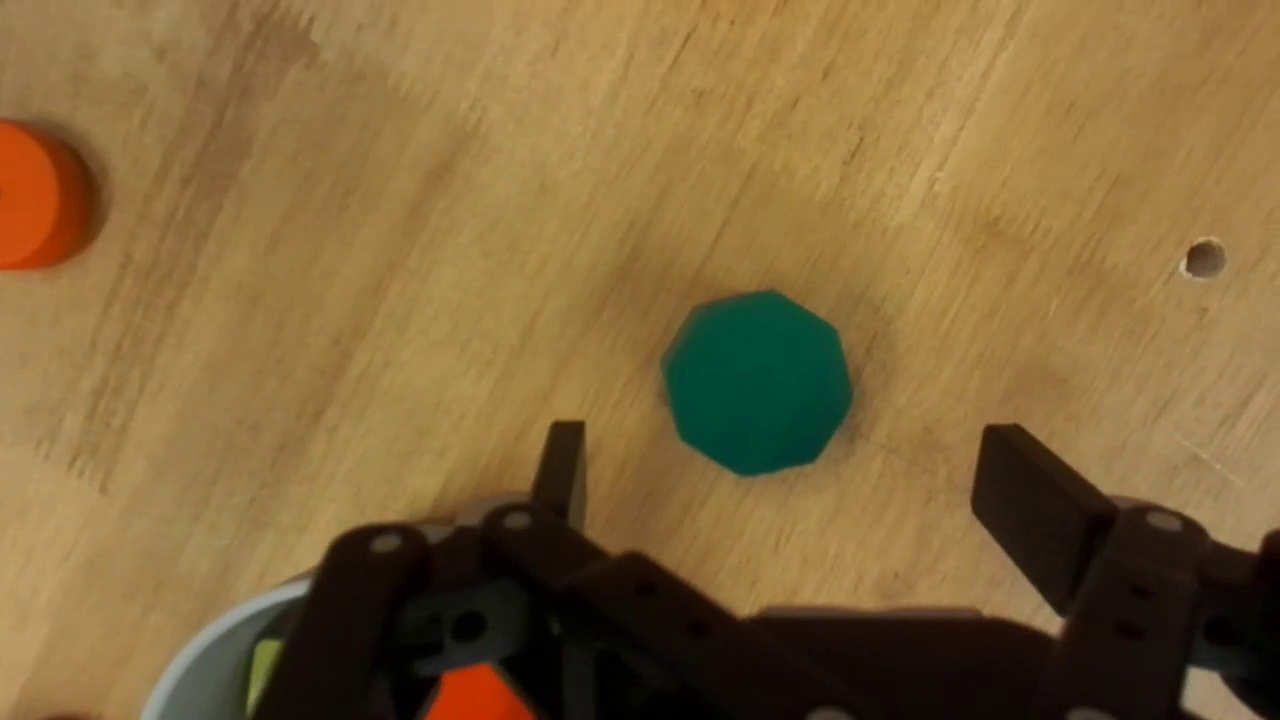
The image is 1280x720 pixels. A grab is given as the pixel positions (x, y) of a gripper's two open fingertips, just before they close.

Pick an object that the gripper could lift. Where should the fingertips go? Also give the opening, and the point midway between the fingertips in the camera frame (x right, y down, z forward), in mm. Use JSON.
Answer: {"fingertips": [[674, 478], [831, 276]], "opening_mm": 64, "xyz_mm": [27, 4, 184]}

